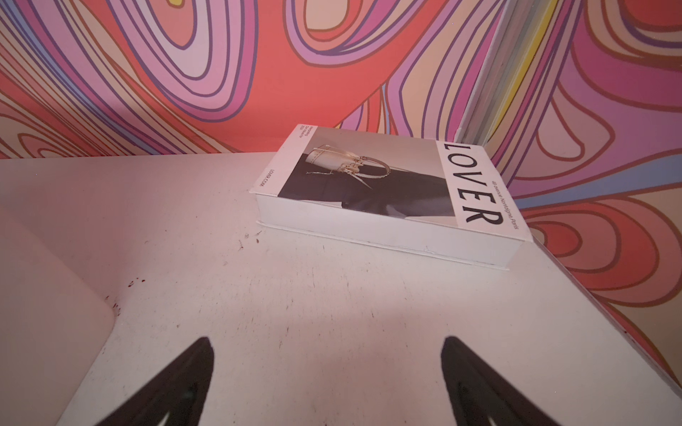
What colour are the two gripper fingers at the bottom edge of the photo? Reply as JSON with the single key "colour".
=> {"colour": "black"}
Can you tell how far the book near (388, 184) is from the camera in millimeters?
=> 267
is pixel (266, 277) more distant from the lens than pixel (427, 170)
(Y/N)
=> N.
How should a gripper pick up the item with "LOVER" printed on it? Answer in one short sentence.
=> Grip it firmly across its closed covers so that it doesn't fall open.
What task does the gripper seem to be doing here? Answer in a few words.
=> Reaching for a book
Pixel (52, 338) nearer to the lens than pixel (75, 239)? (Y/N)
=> Y.
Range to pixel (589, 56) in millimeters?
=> 265
